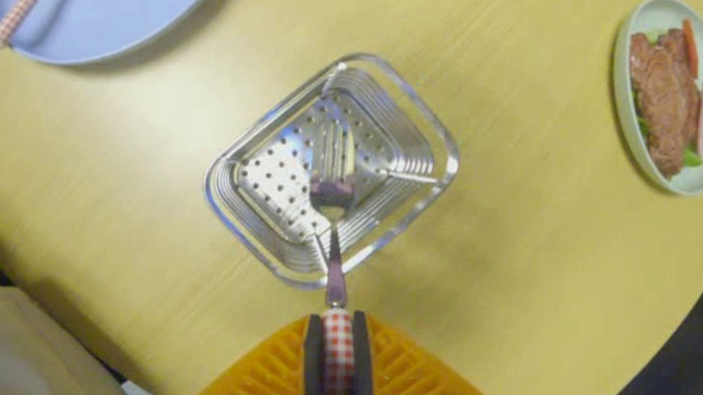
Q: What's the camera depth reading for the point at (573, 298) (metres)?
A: 0.329 m
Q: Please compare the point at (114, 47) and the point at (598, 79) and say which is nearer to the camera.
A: The point at (114, 47)
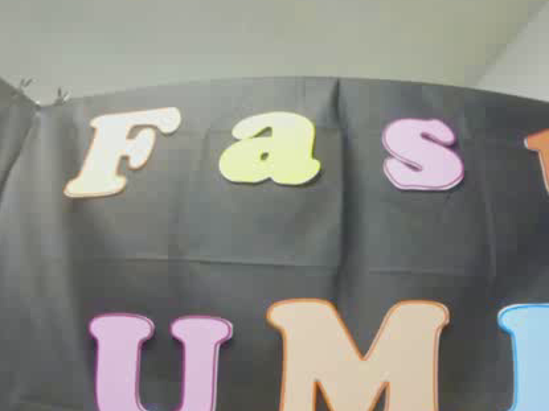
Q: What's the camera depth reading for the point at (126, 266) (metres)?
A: 0.897 m
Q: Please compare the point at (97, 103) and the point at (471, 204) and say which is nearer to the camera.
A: The point at (471, 204)
